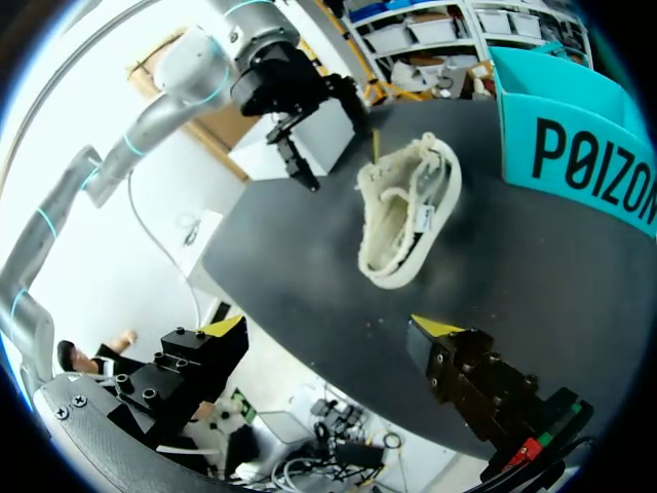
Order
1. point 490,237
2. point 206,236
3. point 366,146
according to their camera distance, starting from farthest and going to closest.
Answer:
point 206,236 > point 366,146 > point 490,237

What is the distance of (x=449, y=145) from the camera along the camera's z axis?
349 millimetres

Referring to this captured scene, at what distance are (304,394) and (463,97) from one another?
216.2cm

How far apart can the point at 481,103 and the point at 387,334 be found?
566 millimetres

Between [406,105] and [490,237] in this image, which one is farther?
[406,105]

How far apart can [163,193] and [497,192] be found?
164.3 cm

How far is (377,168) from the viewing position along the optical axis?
11.15 inches

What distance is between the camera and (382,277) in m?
0.25

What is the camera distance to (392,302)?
0.883 ft

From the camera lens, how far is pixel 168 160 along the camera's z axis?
1095 mm

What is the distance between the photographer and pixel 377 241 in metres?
0.29

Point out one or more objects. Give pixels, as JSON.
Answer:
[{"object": "sneaker", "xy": [408, 211]}]

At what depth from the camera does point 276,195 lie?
0.58 m

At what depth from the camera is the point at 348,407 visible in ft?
2.33

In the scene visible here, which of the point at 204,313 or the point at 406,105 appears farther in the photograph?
the point at 204,313

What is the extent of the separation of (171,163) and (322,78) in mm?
1435

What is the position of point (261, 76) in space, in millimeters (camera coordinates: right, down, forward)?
(-59, -149, 145)

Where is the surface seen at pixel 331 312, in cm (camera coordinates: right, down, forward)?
(0.5, 10.4, 31.0)
